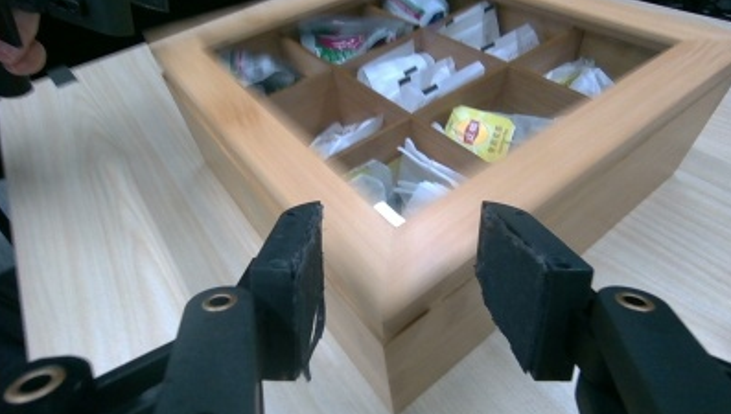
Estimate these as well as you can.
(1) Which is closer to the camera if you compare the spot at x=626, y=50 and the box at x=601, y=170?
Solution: The box at x=601, y=170.
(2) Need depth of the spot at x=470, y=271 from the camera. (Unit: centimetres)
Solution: 12.3 cm.
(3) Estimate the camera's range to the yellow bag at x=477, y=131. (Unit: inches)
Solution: 7.8 in.
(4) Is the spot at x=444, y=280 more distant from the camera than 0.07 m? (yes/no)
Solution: Yes.
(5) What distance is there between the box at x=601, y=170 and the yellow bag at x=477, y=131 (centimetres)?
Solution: 6.6 cm.
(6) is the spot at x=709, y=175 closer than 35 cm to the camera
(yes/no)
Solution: Yes.
